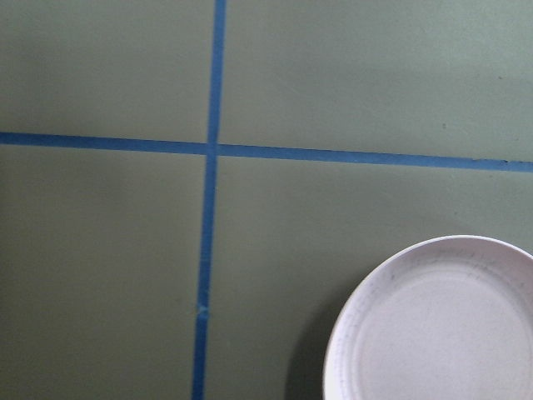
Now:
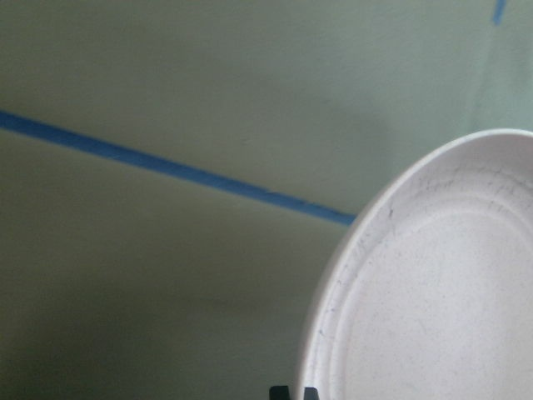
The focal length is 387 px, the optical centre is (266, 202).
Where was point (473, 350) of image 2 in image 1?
out of view
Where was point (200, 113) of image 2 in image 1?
[417, 109]
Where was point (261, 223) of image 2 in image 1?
[485, 182]
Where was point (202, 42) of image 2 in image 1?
[406, 57]
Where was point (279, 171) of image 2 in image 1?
[488, 137]
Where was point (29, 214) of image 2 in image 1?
[323, 209]
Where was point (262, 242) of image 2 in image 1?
[490, 198]
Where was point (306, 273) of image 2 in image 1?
out of view
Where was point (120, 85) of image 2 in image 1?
[359, 105]
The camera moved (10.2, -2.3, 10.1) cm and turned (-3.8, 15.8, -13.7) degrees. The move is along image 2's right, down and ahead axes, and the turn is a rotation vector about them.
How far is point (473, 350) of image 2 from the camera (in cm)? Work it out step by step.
Same point in image 1: out of view, so can't triangulate
Depth by eye: about 20.7 cm
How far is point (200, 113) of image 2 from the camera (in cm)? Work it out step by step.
Same point in image 1: (417, 109)
Lens distortion: small
With the camera's turn undone = (417, 109) rotated by (3.8, -15.8, 13.7) degrees = (325, 113)
Shift in x = 325 - 200 = 125 px
Pixels from centre = 325 - 266 = 59 px
Depth = (focal length * move right - pixels from centre * move ahead) / shift = (387 * 10.2 - 59 * 10.1) / 125 = (3947.4 - 595.9) / 125 = 3351.5 / 125 = 26.8 cm
